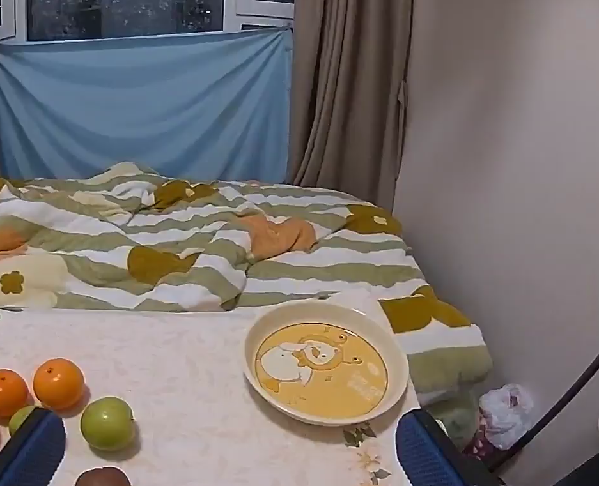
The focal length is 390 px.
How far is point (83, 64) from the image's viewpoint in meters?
1.34

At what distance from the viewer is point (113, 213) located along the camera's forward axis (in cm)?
112.2

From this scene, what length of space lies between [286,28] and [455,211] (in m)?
0.99

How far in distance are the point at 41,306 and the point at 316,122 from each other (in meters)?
1.18

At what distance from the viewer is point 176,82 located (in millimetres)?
1486

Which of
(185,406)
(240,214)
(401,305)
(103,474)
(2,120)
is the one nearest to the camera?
(103,474)

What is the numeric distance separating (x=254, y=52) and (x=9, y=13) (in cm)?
109.6

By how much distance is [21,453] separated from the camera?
64mm

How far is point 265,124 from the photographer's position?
165.4 cm

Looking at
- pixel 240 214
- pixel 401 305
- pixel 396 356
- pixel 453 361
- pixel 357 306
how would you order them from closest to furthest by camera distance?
pixel 396 356
pixel 357 306
pixel 453 361
pixel 401 305
pixel 240 214

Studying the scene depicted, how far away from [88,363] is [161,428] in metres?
0.14

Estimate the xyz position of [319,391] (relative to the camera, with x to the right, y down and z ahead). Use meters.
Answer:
(0.027, 0.166, 0.424)

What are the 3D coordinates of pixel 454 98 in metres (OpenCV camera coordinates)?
(0.505, -0.470, 1.129)

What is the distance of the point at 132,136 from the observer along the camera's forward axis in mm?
1542

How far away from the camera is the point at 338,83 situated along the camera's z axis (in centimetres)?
143.0

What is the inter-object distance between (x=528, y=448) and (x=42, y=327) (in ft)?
3.30

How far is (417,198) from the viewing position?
4.589 feet

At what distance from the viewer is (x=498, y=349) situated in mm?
909

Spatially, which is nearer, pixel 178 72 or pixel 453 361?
pixel 453 361

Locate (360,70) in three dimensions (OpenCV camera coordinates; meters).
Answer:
(0.260, -0.686, 1.448)

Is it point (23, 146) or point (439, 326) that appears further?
point (23, 146)

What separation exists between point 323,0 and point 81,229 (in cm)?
115.5
